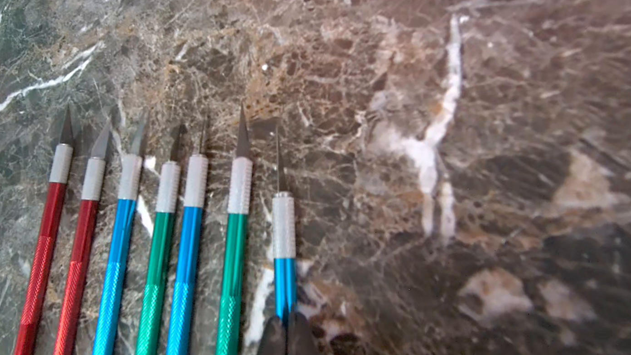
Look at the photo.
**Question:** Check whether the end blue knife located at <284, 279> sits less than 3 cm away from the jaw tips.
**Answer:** yes

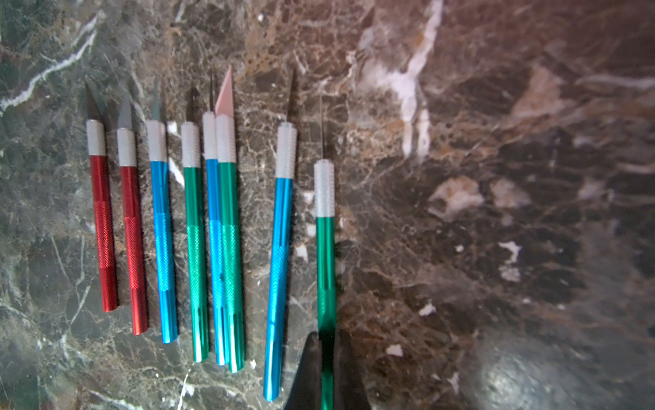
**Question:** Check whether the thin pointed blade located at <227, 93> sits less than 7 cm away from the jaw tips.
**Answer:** no

